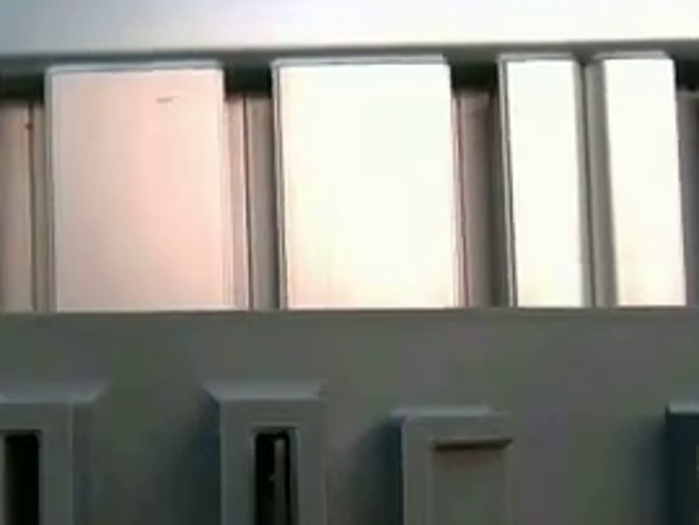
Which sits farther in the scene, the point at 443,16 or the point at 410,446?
the point at 443,16

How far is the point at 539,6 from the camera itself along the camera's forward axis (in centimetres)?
19.2

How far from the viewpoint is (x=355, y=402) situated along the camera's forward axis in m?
0.171

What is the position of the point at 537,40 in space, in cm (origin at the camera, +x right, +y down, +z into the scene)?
(3.2, -3.9, 19.1)

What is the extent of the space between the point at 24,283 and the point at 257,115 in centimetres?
5.0

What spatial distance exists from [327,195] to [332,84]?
20 millimetres

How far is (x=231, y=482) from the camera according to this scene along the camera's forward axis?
0.149 metres

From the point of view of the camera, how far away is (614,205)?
0.189 m

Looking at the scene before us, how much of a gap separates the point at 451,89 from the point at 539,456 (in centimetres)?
6.6

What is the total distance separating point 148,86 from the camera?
17.8 centimetres

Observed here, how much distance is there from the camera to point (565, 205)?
188mm

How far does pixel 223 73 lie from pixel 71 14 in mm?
28

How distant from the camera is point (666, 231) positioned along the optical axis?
19.0 centimetres

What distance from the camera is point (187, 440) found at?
166 mm

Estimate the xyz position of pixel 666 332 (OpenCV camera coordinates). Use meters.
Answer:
(0.053, 0.012, 0.181)

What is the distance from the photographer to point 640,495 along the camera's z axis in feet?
0.581

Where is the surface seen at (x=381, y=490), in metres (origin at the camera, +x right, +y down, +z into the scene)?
(0.005, 0.038, 0.169)

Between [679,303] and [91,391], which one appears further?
[679,303]

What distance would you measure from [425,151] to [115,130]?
54 mm

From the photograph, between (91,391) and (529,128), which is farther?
(529,128)
